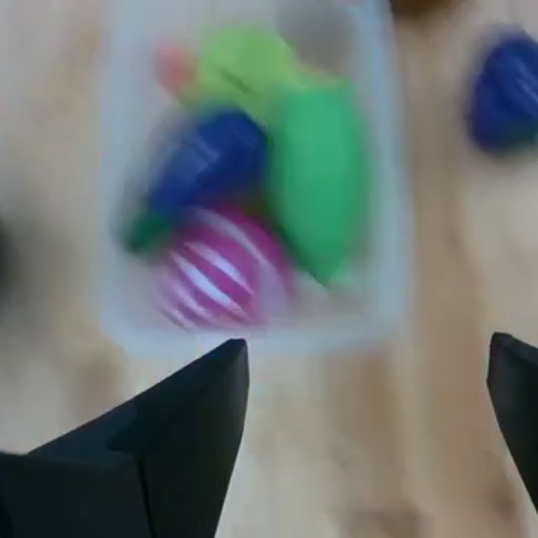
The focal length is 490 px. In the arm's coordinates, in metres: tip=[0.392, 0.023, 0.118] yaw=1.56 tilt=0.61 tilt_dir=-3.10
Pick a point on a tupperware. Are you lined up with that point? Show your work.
Tupperware: pixel (383, 224)
Spot straight below the gripper: (353, 383)
Error right in the picture ≈ 0.016 m
Error up in the picture ≈ 0.078 m
Picture right, in the arm's axes = (cos(yaw), sin(yaw)) = (cos(1.56), sin(1.56)) = (0.011, 1.000)
Picture up, in the arm's axes = (-sin(yaw), cos(yaw)) = (-1.000, 0.011)
Move = error right * picture right + error up * picture up = 0.016 * (0.011, 1.000) + 0.078 * (-1.000, 0.011) = (-0.078, 0.017) m
New position = tip + move = (0.392, 0.023) + (-0.078, 0.017) = (0.314, 0.040) m
Distance to move = sqrt((-0.078)^2 + 0.017^2) = 0.080 m
Lined up (within 0.02 m)? 0.080 >= 0.02, so no
